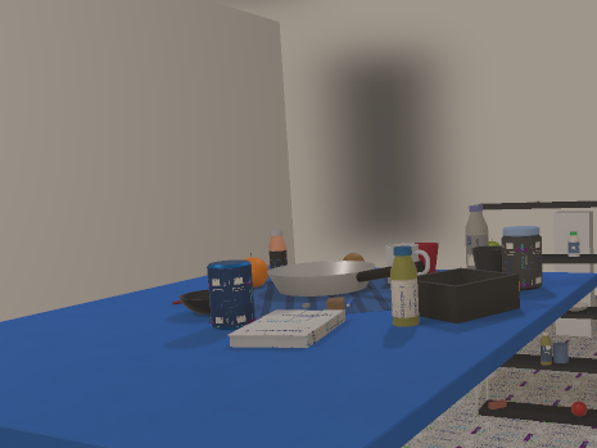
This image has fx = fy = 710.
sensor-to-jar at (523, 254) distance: 136.5 centimeters
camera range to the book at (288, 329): 109.8 centimeters
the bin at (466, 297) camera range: 113.4 centimeters
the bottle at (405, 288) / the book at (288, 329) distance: 19.8 centimeters
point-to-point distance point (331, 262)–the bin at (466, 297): 58.2 centimeters
